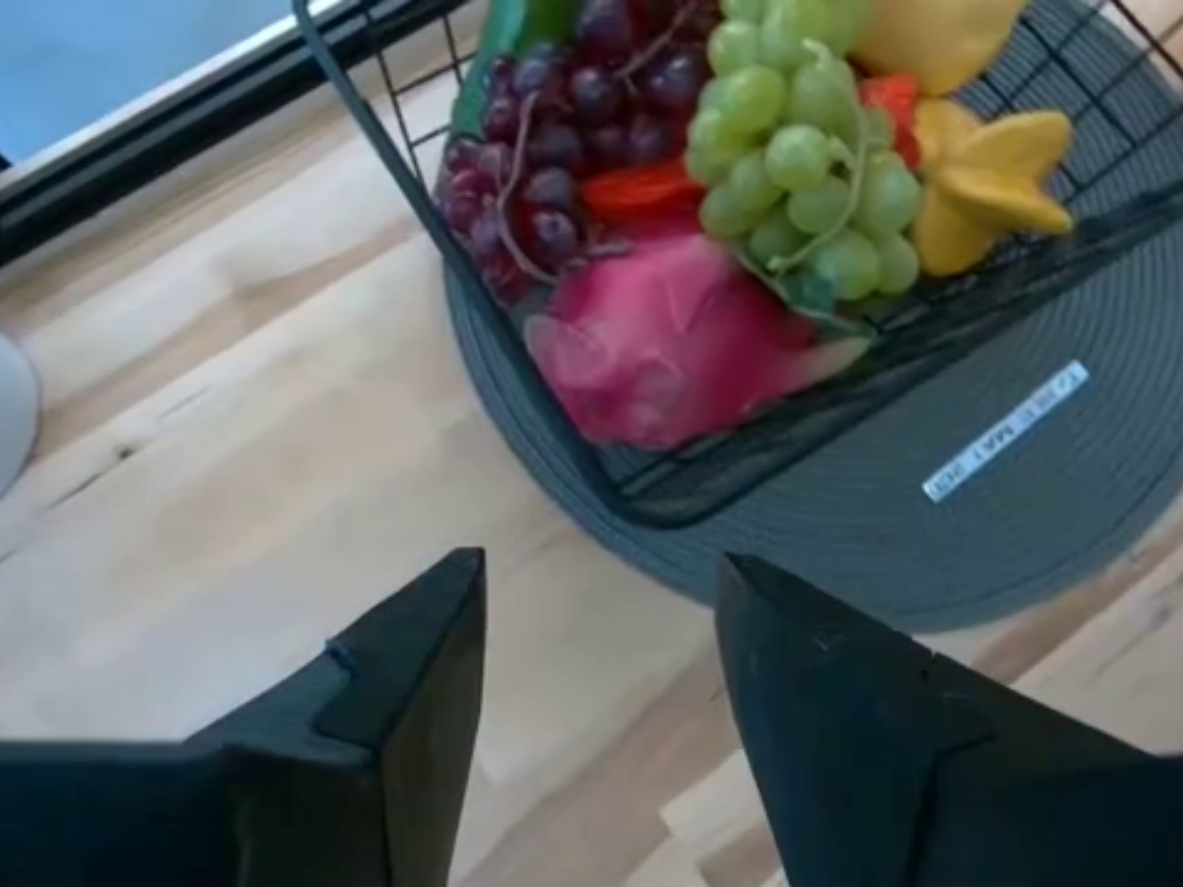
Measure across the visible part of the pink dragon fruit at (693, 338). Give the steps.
Real span ≈ 7.7 cm
Edge pixels: (637, 232), (737, 422)
Span in pixels = √((737 − 637)² + (422 − 232)²) = 215 px
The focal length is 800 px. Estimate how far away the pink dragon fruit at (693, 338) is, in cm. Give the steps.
Depth = focal length × real span / span in pixels = 800 × 7.7 / 215 = 28.7 cm
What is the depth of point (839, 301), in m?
0.242
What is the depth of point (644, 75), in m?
0.270
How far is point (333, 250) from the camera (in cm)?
37.6
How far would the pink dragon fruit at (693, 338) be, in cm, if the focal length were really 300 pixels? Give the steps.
Depth = focal length × real span / span in pixels = 300 × 7.7 / 215 = 10.7 cm
